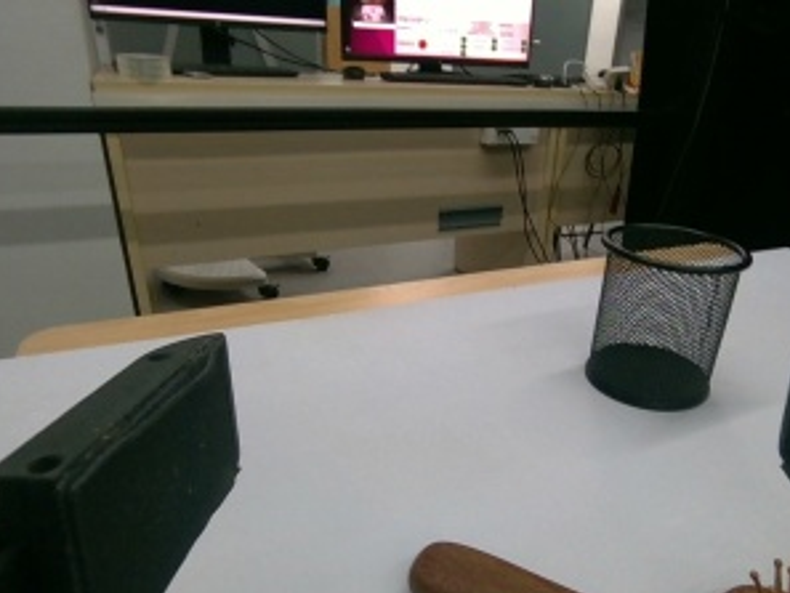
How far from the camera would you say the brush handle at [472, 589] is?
21.7 cm or so.
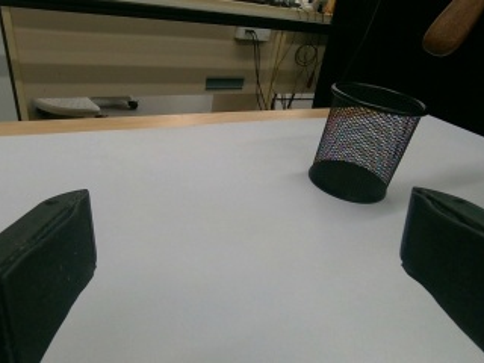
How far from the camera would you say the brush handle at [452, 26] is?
28.4 cm or so.
